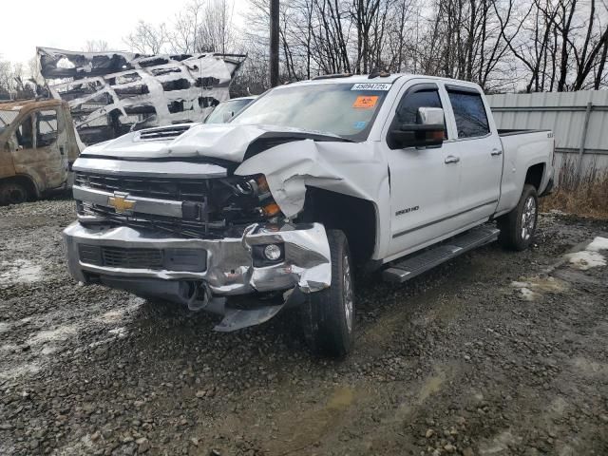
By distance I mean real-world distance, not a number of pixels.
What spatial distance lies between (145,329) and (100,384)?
30.2 inches

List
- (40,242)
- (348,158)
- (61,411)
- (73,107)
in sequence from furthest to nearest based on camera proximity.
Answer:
(73,107)
(40,242)
(348,158)
(61,411)

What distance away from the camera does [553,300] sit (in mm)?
4332

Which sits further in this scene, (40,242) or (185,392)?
(40,242)

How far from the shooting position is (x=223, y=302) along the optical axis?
2779 mm

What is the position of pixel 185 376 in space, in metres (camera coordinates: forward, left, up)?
(2.98, 0.74, -0.93)

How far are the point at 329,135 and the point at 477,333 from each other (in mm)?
1890

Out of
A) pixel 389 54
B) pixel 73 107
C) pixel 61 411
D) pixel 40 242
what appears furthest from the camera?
pixel 389 54

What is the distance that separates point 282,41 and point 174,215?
23.0m

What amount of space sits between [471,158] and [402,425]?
2.87 m

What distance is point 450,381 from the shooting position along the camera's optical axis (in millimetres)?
2969

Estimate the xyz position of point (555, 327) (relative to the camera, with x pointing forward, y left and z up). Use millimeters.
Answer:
(3768, -1988, -786)

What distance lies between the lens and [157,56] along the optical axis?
43.8 ft

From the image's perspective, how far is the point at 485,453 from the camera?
2318 millimetres

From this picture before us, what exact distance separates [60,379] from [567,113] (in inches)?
394

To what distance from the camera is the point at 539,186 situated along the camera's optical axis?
6.31 metres

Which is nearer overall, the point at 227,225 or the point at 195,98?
the point at 227,225

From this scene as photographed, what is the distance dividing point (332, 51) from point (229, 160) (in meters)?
21.6

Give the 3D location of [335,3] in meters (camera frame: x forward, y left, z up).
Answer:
(22.52, -1.50, 10.62)

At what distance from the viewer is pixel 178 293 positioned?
2.83 metres

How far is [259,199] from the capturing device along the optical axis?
107 inches

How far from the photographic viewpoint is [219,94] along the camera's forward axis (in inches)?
542

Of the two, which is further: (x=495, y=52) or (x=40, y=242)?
(x=495, y=52)
